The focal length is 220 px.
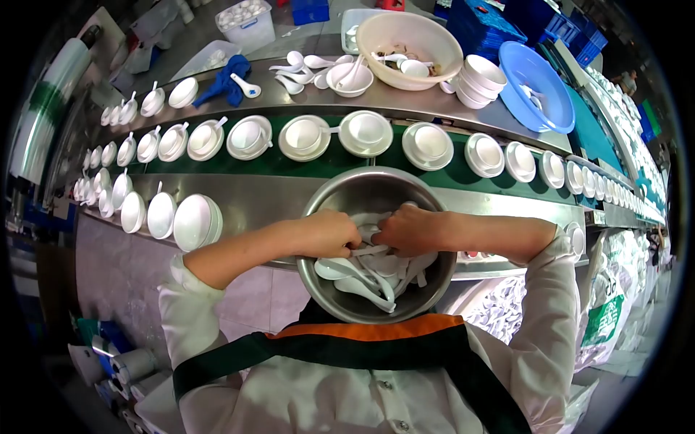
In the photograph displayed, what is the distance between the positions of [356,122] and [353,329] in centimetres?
41.4

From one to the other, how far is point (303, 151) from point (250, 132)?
0.171 meters

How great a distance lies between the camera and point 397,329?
0.244 meters

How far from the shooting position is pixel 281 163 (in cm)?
54.3

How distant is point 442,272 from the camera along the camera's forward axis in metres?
0.330

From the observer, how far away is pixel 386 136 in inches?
18.24

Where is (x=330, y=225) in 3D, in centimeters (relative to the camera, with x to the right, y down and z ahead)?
(-1.9, 2.6, 28.5)

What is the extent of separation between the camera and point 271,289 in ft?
4.158

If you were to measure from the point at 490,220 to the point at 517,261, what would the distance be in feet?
0.266

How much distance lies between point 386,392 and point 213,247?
263mm

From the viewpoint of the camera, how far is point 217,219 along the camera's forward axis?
15.39 inches

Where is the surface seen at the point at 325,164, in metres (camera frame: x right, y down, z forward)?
(-0.050, -0.102, 0.554)

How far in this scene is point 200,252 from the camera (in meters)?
0.246

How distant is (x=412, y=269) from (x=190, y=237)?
17.23 inches

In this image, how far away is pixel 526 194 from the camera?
18.93 inches

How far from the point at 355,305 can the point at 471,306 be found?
0.434m

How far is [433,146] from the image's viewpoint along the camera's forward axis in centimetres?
47.7

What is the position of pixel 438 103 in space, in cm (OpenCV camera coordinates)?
(24.6, -27.1, 51.0)
